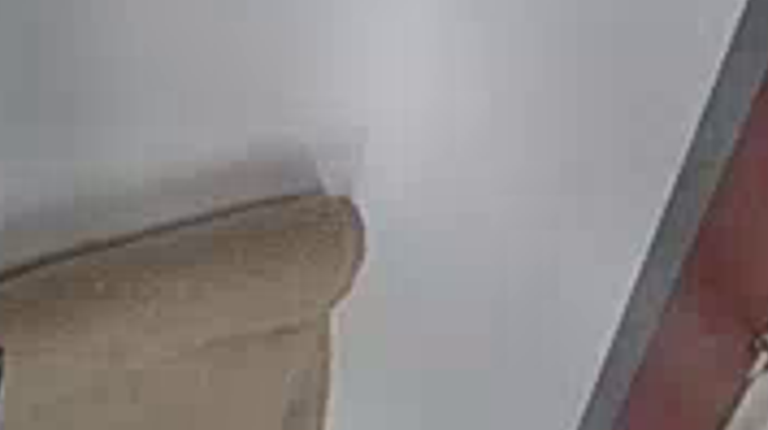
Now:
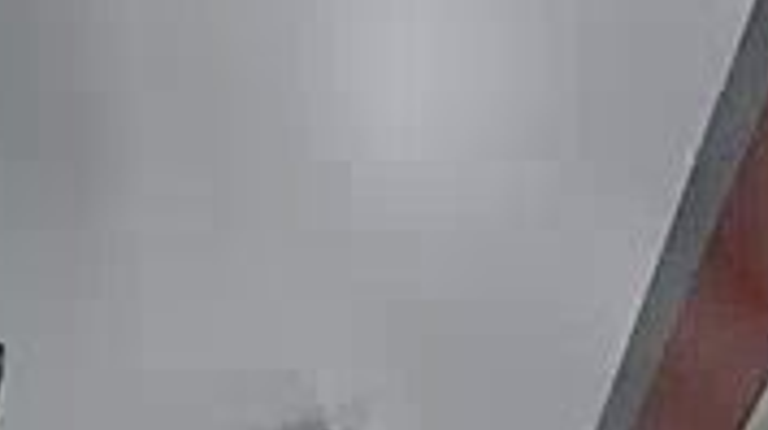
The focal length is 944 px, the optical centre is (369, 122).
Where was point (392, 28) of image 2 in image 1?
[411, 59]
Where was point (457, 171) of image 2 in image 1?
[461, 186]
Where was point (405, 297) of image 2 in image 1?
[410, 298]
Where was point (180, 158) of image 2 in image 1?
[222, 170]
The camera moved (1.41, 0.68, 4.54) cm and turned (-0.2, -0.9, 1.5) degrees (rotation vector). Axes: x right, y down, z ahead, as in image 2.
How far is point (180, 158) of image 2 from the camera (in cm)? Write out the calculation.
Same point in image 1: (222, 170)
Lens distortion: small
Corrected for the turn = (222, 170) rotated by (0.2, 0.9, -1.5) degrees = (238, 170)
Parallax in x = 238 - 180 = 58 px
Pixels from centre = 238 - 369 = -131 px
Depth = (focal length · move right - pixels from centre · move ahead) / parallax = (944 · 1.41 - (-131) · 4.54) / 58 = (1331.04 - (-594.74)) / 58 = 1925.78 / 58 = 33.2 cm
